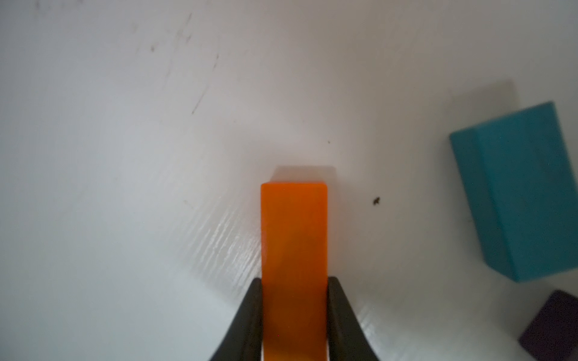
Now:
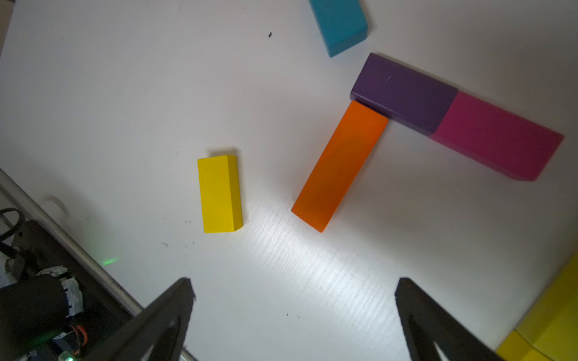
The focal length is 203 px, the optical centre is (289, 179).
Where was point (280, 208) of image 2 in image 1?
out of view
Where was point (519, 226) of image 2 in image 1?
out of view
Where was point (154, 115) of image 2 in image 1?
[147, 284]
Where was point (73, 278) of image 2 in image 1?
out of view
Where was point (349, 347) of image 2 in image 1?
out of view
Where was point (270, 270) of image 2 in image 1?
out of view
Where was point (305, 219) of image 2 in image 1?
out of view
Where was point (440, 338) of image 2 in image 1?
on the gripper
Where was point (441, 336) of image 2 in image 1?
on the gripper
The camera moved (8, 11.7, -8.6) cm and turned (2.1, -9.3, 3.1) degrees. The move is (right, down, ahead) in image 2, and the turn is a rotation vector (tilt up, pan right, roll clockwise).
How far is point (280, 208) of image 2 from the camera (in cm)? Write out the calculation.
In image 1: out of view, so can't triangulate
Depth by eye: about 16.9 cm
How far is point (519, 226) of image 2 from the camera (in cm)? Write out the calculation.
In image 1: out of view, so can't triangulate
Depth by eye: about 13.2 cm
